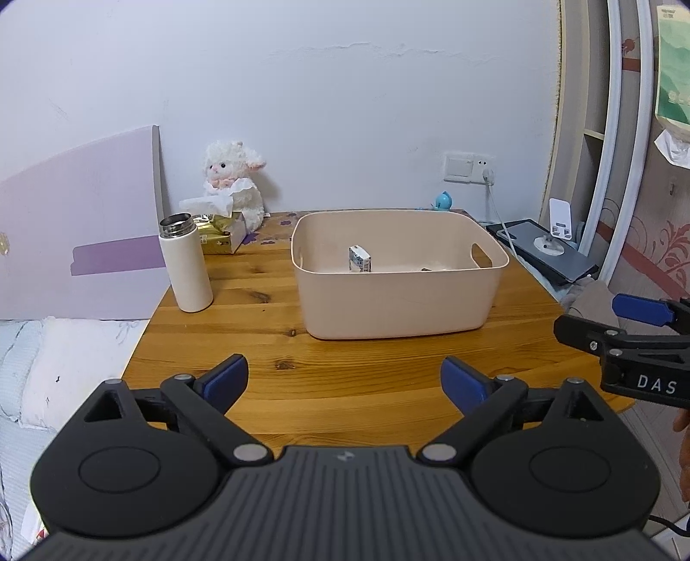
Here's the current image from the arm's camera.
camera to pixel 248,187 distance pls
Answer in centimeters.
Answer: about 69.0 centimeters
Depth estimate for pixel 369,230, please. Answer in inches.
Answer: about 21.6 inches
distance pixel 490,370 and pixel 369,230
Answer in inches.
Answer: about 11.9 inches
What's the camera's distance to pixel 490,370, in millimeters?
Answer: about 382 millimeters
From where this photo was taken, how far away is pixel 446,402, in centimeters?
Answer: about 34.4 centimeters
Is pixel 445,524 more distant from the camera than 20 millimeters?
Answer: yes
